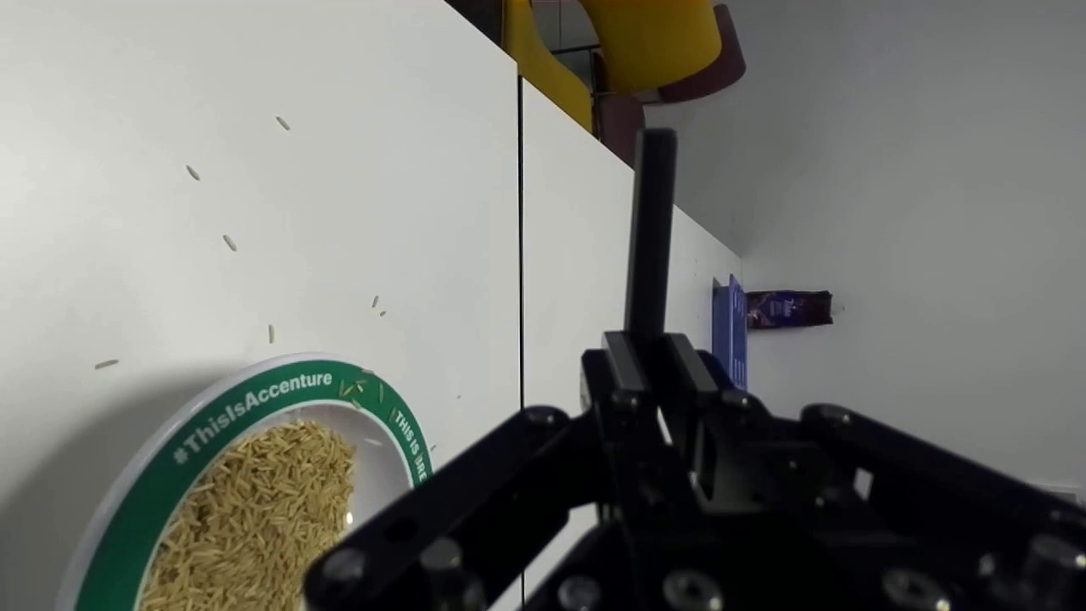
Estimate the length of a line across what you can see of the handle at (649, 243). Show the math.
Physical span ≈ 5.4 cm
Endpoints: (643, 338), (658, 128)
Apparent span = √((658 - 643)² + (338 - 128)²) = 211 px
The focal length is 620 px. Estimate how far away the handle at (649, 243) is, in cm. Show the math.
Depth = focal length · physical span / apparent span = 620 · 5.4 / 211 = 15.9 cm
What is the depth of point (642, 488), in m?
0.094
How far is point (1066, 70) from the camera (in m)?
1.462
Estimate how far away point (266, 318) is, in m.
0.286
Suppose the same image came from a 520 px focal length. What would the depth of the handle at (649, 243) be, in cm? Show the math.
Depth = focal length · physical span / apparent span = 520 · 5.4 / 211 = 13.3 cm
